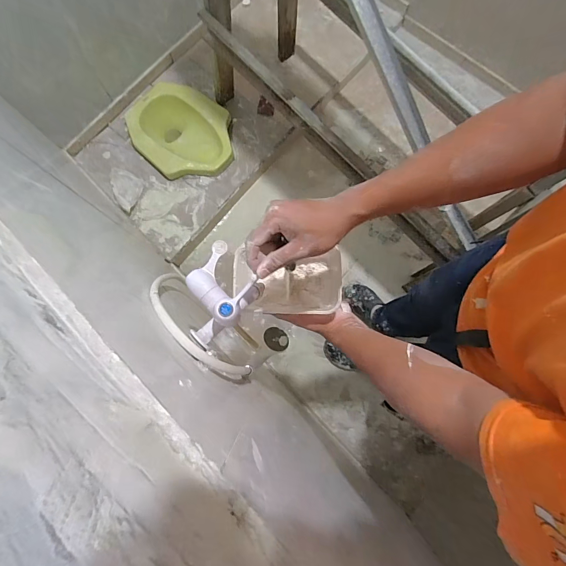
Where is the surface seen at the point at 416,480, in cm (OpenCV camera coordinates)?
(46.4, 68.8, 118.9)

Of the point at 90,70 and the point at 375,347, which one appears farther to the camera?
the point at 90,70

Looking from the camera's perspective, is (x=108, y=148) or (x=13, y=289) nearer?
(x=13, y=289)

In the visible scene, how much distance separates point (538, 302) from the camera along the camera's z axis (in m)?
0.345

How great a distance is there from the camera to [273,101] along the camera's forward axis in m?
1.034

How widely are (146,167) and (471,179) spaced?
1323 mm

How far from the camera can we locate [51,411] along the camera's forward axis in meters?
0.181

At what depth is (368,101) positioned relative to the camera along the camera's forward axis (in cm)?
149.5

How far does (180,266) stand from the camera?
1350 mm

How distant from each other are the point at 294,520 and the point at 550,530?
0.190 meters

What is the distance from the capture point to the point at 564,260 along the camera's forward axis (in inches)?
12.32

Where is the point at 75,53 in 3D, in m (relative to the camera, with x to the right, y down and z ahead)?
(-0.708, -0.785, 1.165)

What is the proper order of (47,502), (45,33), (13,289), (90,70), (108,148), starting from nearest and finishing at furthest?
(47,502), (13,289), (45,33), (90,70), (108,148)

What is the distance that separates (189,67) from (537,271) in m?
1.539

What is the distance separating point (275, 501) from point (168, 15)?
1.548 metres

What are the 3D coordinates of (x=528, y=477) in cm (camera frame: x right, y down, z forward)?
(18.8, 14.9, 26.0)

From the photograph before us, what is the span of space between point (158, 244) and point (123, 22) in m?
0.771

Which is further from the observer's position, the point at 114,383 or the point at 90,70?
the point at 90,70

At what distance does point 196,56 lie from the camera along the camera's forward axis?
4.592 feet

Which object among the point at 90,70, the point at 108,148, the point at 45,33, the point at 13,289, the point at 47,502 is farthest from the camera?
the point at 108,148

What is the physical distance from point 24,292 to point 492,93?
1.896 metres

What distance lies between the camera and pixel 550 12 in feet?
4.082

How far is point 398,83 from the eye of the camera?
0.689 meters
